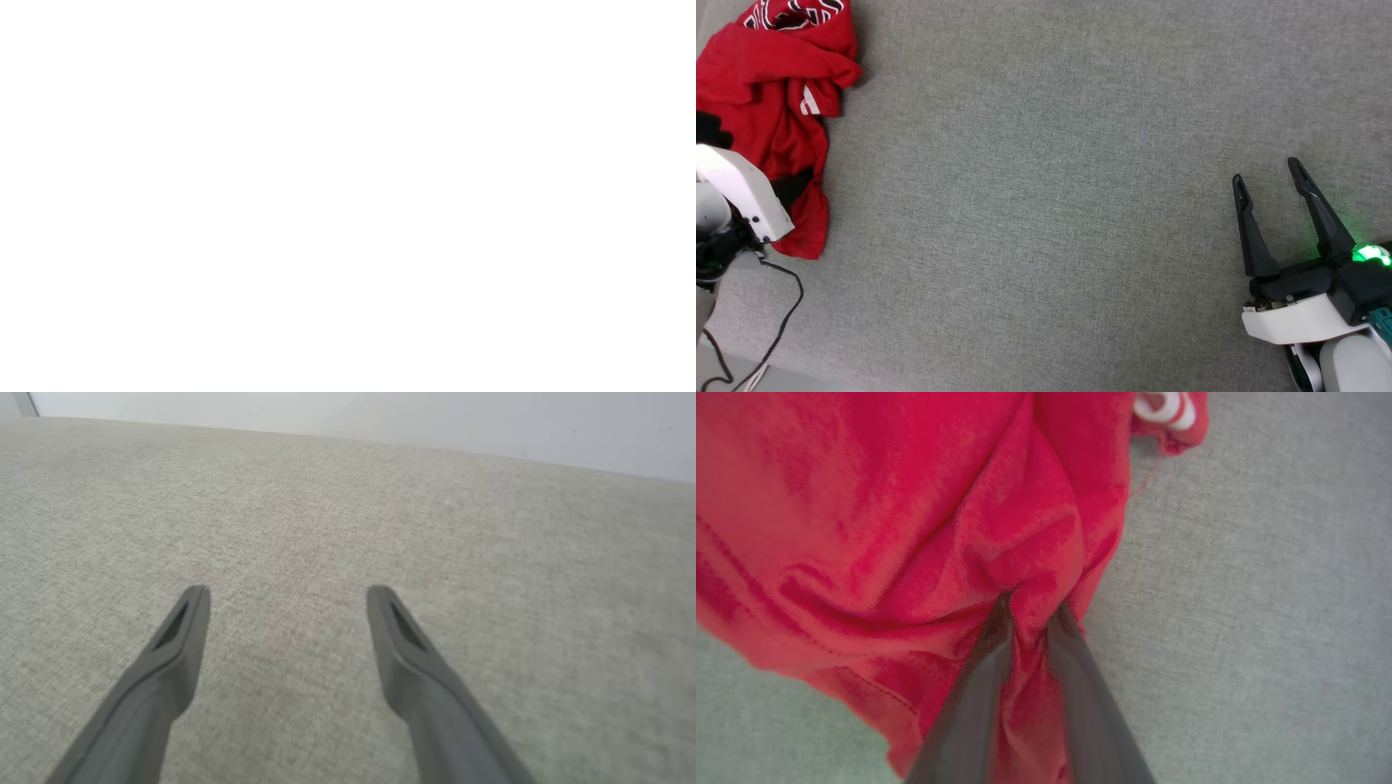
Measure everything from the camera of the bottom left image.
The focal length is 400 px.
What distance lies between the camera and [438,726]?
7.2 cm

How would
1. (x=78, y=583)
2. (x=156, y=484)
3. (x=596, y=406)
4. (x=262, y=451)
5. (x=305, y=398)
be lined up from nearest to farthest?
(x=78, y=583), (x=156, y=484), (x=262, y=451), (x=596, y=406), (x=305, y=398)

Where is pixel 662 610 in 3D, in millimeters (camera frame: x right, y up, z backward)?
(96, -7, -135)

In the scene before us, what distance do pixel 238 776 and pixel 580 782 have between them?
0.241 ft

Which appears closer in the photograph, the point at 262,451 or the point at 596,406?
the point at 262,451

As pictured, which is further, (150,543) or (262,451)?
(262,451)

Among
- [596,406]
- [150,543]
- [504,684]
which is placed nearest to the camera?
[504,684]

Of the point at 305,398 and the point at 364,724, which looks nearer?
the point at 364,724

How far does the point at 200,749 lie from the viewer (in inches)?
3.56

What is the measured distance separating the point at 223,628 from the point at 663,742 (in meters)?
0.12

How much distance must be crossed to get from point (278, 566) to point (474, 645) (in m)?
0.07

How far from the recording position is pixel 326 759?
3.58 inches

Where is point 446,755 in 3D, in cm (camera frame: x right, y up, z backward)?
(1.6, -2.8, -6.8)

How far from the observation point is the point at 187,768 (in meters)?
0.09

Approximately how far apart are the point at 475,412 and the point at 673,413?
0.543ft

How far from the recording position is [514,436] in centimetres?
43.0

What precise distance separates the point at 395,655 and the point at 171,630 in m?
0.05

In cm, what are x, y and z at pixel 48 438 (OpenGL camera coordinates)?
(-26.4, 13.3, -30.1)

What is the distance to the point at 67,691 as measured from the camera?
0.10 m

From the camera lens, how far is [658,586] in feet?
0.48

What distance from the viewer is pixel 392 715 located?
3.97 inches

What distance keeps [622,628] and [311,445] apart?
0.22 metres

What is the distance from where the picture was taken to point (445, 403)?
0.43 metres
